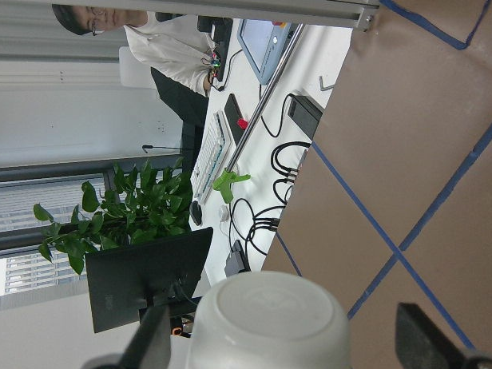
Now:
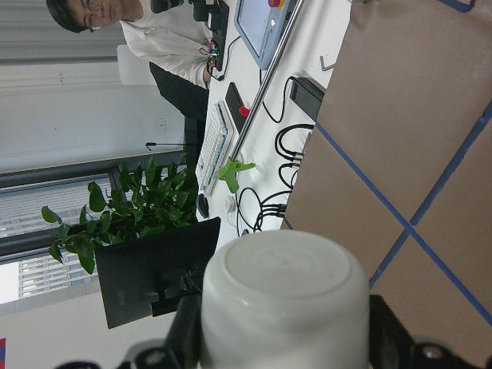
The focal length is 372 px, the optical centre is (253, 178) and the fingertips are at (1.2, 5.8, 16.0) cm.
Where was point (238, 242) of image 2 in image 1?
[230, 282]
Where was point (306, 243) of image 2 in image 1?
[293, 285]
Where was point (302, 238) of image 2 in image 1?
[289, 281]
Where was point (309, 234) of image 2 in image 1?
[296, 276]
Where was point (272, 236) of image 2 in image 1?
[262, 277]
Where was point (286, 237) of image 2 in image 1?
[275, 279]
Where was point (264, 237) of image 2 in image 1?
[254, 278]
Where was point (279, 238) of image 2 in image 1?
[269, 279]
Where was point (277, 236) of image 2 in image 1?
[266, 278]
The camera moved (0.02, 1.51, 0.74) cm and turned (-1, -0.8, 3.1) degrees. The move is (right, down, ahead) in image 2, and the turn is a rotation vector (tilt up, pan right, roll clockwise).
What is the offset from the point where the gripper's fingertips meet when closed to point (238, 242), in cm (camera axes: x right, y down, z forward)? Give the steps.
Same point in image 1: (230, 282)
Lens distortion: small
Without the rotation = (230, 282) rotated by (1, 0.8, -3.1) degrees = (241, 276)
Disparity in y = 276 - 242 = 34 px
Pixels from centre = 276 - 178 = 98 px
Depth = (focal length · move down - pixels from centre · move ahead) / disparity = (372 · 1.51 - 98 · 0.74) / 34 = (561.72 - 72.52) / 34 = 489.2 / 34 = 14.4 cm
Right of the camera = (x - centre x) · depth / focal length = (238 - 253) · 14.4 / 372 = -0.6 cm
Down from the camera = (y - centre y) · depth / focal length = (242 - 178) · 14.4 / 372 = 2.5 cm
Offset = (right, down, depth) - fingertips = (-0.6, 2.5, 14.4) - (1.2, 5.8, 16.0) = (-1.8, -3.3, -1.6) cm
Between the fingers? no
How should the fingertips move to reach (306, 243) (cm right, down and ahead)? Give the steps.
Same point in image 1: (293, 285)
Lens distortion: small
Without the rotation = (293, 285) rotated by (1, 0.8, -3.1) degrees = (304, 276)
Disparity in y = 276 - 243 = 33 px
Pixels from centre = 276 - 178 = 98 px
Depth = (focal length · move down - pixels from centre · move ahead) / disparity = (372 · 1.51 - 98 · 0.74) / 33 = (561.72 - 72.52) / 33 = 489.2 / 33 = 14.8 cm
Right of the camera = (x - centre x) · depth / focal length = (306 - 253) · 14.8 / 372 = 2.1 cm
Down from the camera = (y - centre y) · depth / focal length = (243 - 178) · 14.8 / 372 = 2.6 cm
Offset = (right, down, depth) - fingertips = (2.1, 2.6, 14.8) - (1.2, 5.8, 16.0) = (0.9, -3.2, -1.2) cm
Between the fingers? no
